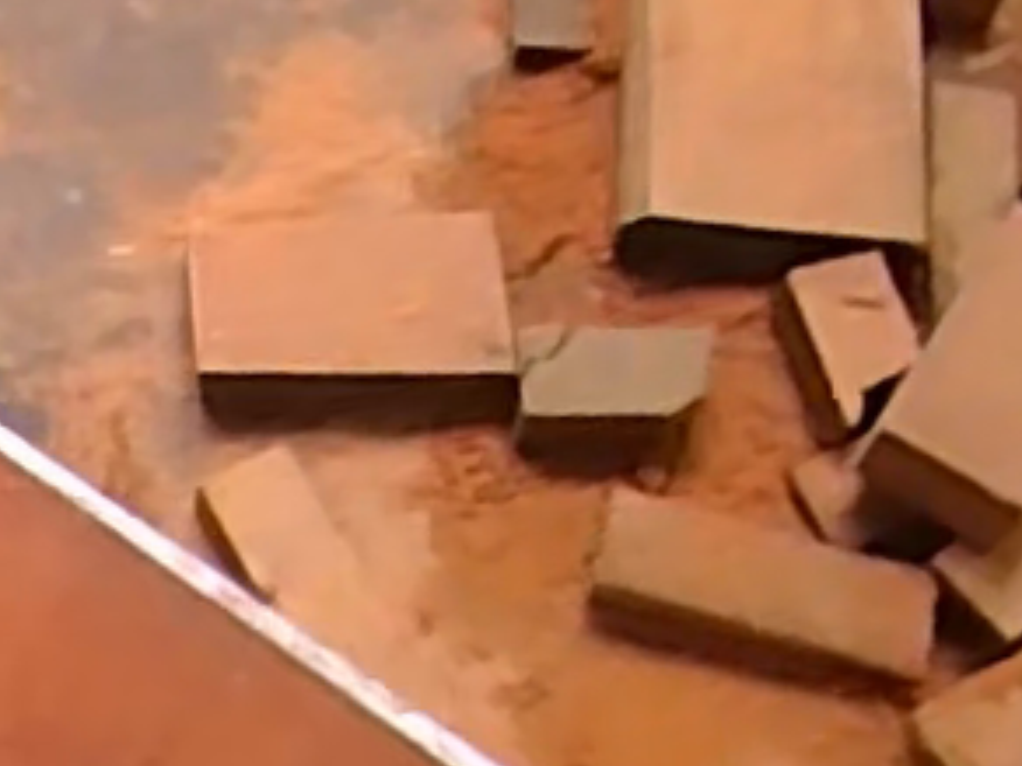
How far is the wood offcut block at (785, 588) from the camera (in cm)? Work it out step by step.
Endpoints: (595, 551), (935, 636)
Real span ≈ 19.4 cm
Apparent span = sqrt((935 - 595)^2 + (636 - 551)^2) = 350 px
Focal length ≈ 1950 px
Distance = focal length * real span / apparent span = 1950 * 19.4 / 350 = 108.1 cm
